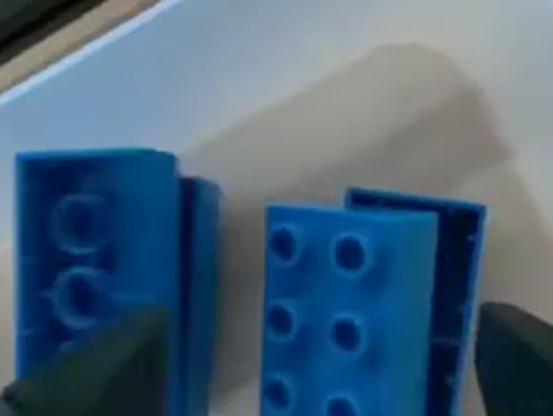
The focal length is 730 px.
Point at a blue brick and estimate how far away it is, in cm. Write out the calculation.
Pixel: (116, 220)
Opposite edges: (16, 295), (211, 295)
Size in pixels = 211 - 16 = 195 px
Actual size ≈ 4.6 cm
Distance from the camera = focal length × actual size / size in pixels = 730 × 4.6 / 195 = 17.2 cm
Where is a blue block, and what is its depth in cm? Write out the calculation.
Pixel: (350, 258)
Opposite edges: (263, 361), (426, 372)
Size in pixels = √((426 - 263)² + (372 - 361)²) = 163 px
Actual size ≈ 3.4 cm
Distance from the camera = focal length × actual size / size in pixels = 730 × 3.4 / 163 = 15.2 cm
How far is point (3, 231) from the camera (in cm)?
20.9
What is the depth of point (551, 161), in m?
0.184
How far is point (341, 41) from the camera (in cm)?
19.5
